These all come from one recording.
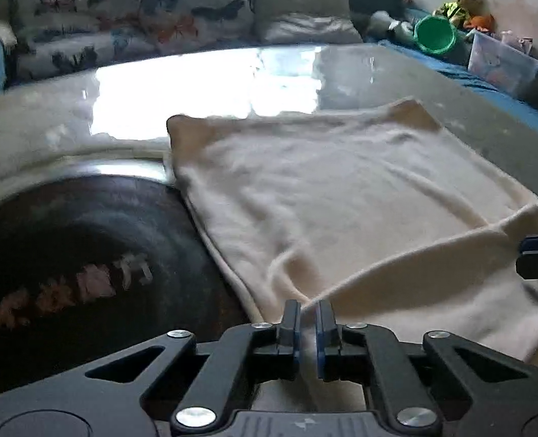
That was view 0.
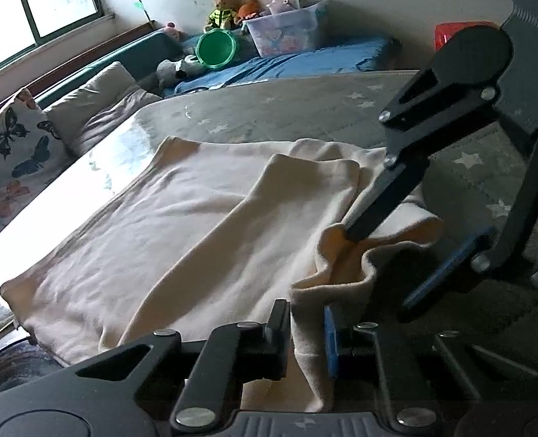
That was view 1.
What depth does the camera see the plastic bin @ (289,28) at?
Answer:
1.781 meters
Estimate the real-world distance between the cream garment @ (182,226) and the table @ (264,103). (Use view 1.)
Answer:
0.270 meters
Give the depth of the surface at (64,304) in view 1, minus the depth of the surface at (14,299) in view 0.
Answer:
0.104 meters
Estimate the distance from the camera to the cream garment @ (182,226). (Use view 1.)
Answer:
0.317 meters
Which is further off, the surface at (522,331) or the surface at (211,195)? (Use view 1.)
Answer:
The surface at (211,195)
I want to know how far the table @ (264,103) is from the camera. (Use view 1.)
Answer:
0.517 meters
